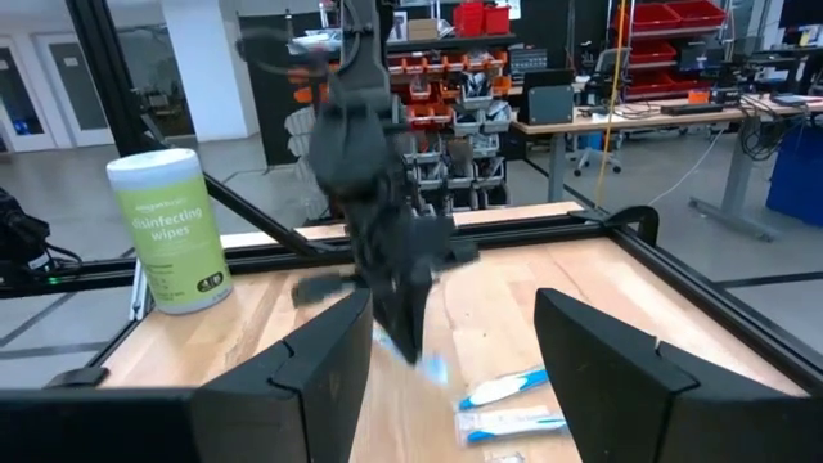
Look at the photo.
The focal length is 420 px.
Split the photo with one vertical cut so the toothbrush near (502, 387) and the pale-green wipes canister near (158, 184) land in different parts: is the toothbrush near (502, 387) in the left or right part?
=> right
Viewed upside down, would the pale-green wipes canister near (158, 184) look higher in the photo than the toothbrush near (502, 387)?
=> no
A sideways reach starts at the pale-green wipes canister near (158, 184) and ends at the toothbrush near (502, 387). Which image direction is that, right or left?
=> right
